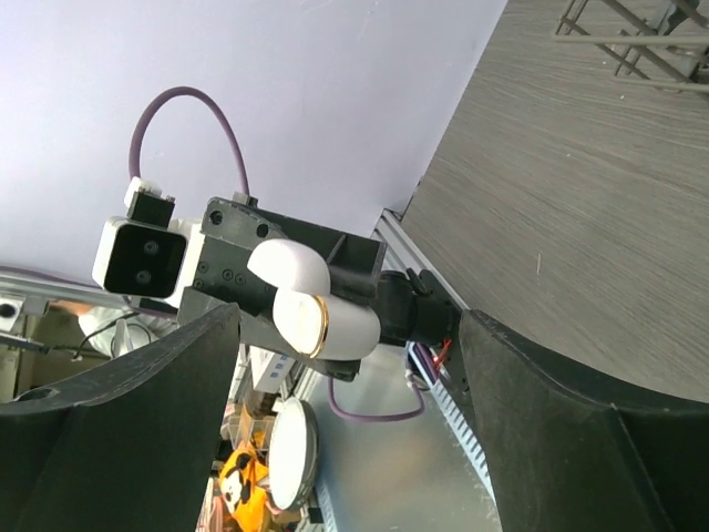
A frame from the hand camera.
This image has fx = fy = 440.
A string stretched from the spot at (22, 171) to the spot at (161, 186) would measure 18.9 cm.
Looking through the camera, the spot at (352, 102) is about 71.8 cm away.
The camera depth at the spot at (287, 88) is 67.9 cm.
Behind the spot at (161, 186), at a greater camera distance, sits the spot at (301, 420), by 14.9 cm.
The spot at (279, 232) is at a depth of 21.1 cm.
The spot at (519, 509) and the spot at (279, 232) are 15.4 cm apart.
The estimated distance from the spot at (352, 102) to the spot at (287, 88) is 11.0 cm.
